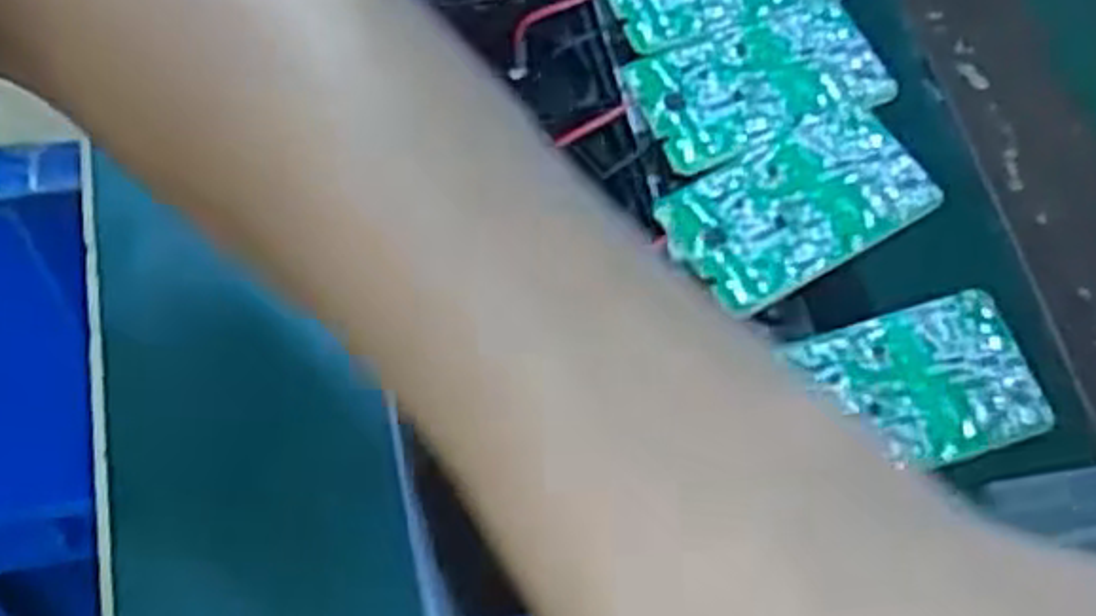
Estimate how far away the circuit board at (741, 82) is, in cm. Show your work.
Edges: (635, 129), (869, 43)
True size: about 6.5 cm
Size in pixels = sqrt((869 - 635)^2 + (129 - 43)^2) = 249 px
Focal length: about 1290 px
Depth = focal length * true size / size in pixels = 1290 * 6.5 / 249 = 33.7 cm
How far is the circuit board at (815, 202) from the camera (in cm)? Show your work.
Edges: (683, 268), (902, 143)
True size: about 6.3 cm
Size in pixels = sqrt((902 - 683)^2 + (268 - 143)^2) = 252 px
Depth = focal length * true size / size in pixels = 1290 * 6.3 / 252 = 32.2 cm
